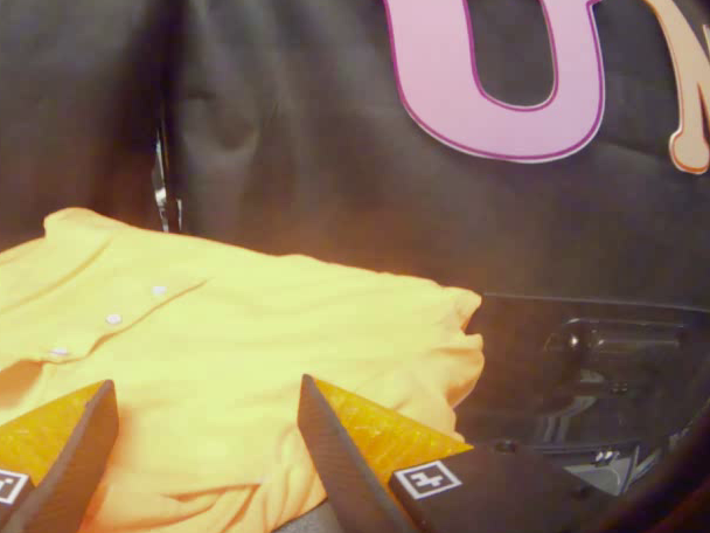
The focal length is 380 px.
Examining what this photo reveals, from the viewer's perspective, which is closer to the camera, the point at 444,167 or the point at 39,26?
the point at 39,26

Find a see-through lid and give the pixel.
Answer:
(610, 373)

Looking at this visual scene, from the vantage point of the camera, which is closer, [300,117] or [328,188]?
[300,117]

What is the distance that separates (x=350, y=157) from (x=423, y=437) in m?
0.451

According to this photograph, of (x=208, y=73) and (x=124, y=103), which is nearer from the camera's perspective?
(x=124, y=103)

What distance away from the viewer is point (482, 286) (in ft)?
1.736

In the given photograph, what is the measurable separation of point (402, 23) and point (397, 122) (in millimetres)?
145

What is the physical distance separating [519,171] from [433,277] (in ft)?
0.680

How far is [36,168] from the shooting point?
31.0 centimetres

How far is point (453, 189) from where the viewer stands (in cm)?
48.2

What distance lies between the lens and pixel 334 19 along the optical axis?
1.291ft

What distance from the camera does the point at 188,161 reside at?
481 mm

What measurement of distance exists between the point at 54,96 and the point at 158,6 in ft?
0.628

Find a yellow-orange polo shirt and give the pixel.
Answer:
(171,350)

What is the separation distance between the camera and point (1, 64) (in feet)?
0.721

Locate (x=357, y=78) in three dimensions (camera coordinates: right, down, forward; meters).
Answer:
(0.022, -0.268, 0.438)

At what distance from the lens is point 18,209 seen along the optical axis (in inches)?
12.30

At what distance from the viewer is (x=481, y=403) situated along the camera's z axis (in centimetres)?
59.6

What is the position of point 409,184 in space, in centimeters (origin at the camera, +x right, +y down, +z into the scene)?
(7.7, -12.0, 49.6)
